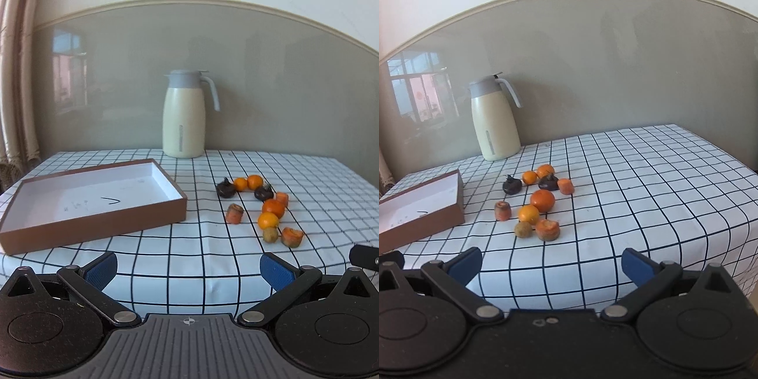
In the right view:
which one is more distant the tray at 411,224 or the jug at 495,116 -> jug
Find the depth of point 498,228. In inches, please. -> 14.1
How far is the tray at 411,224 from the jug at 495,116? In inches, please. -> 16.1
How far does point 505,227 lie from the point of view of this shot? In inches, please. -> 14.1
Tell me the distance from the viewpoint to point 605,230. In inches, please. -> 12.4
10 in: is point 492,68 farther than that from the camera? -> Yes.
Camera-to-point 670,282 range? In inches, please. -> 2.9
